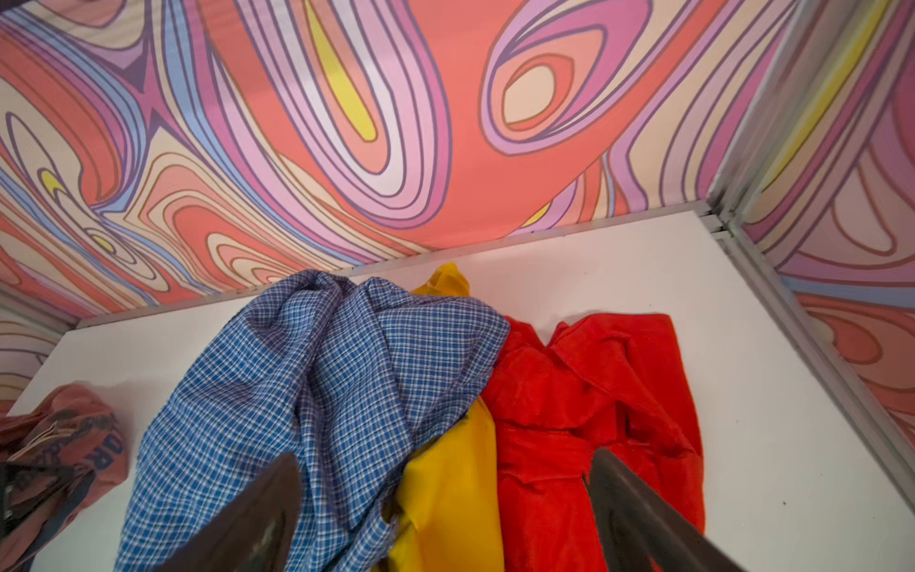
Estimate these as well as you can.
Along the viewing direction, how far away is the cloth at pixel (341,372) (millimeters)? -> ~270 millimeters
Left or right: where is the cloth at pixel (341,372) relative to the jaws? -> Left
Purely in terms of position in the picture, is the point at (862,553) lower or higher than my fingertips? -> Lower
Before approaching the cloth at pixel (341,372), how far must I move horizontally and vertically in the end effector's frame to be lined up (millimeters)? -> 81 millimeters to the left / 96 millimeters down
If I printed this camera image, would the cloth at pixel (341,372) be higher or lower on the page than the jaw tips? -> Higher
